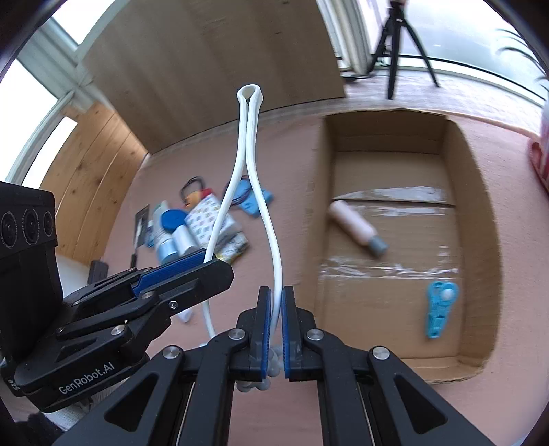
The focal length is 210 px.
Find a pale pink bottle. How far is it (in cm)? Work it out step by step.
Position in the image: (355, 227)
Endpoints: (349, 236), (366, 219)
Apparent span = sqrt((366 - 349)^2 + (236 - 219)^2) = 24 px
Real span ≈ 2.3 cm
Depth = focal length * real span / apparent span = 210 * 2.3 / 24 = 20.1 cm
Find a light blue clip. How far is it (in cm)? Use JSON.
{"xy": [439, 307], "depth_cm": 12.9}
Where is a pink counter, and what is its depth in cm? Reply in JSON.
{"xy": [284, 171], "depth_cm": 28.4}
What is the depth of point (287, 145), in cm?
30.1
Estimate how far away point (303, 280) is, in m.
0.166
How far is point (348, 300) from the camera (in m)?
0.188
